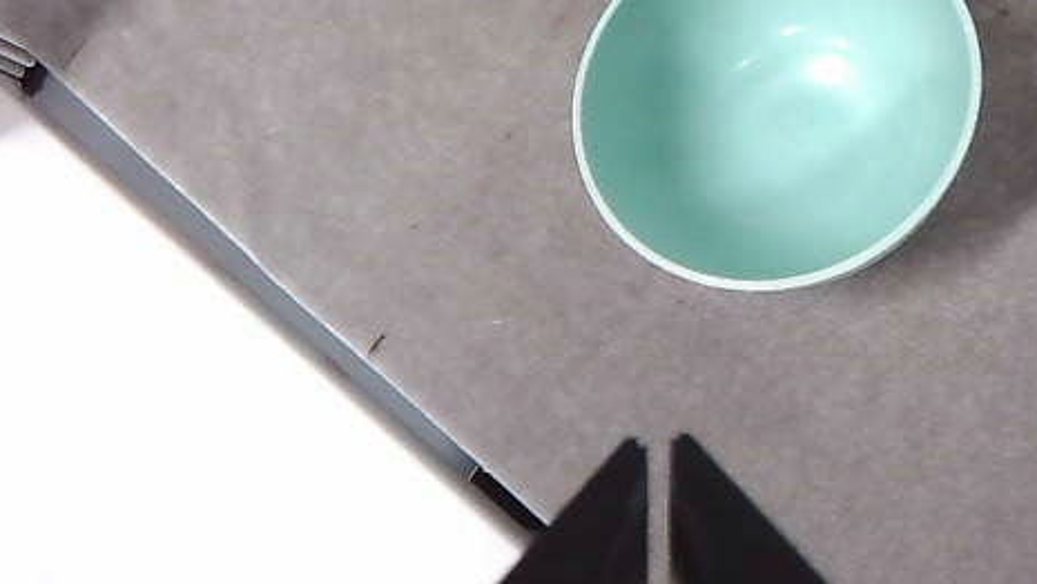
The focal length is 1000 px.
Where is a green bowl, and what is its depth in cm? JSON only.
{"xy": [781, 74], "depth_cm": 33.9}
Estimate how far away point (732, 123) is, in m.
0.34
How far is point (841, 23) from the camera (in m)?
0.33
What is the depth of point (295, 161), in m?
0.41
